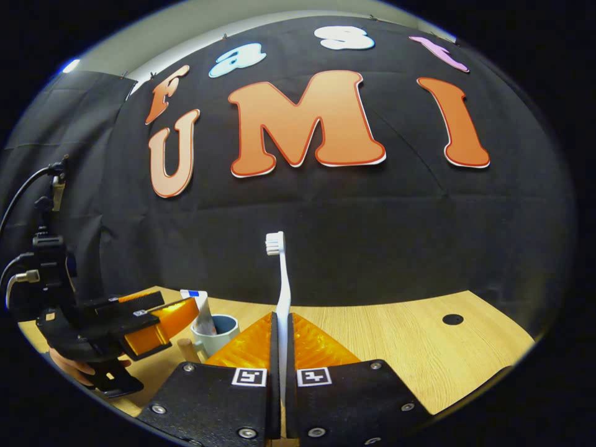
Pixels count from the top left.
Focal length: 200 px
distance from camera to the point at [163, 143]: 52.9 cm.
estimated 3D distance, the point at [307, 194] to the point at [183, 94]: 63.6 cm.
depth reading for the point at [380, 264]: 41.2 cm.
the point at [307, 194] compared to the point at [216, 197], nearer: The point at [307, 194].
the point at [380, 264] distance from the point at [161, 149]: 79.1 cm.
